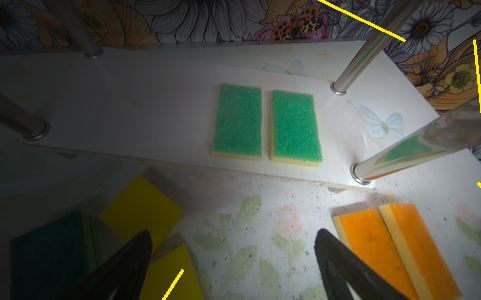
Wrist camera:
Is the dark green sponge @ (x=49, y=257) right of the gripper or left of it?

Left

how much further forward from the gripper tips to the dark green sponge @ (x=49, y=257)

~5.9 centimetres

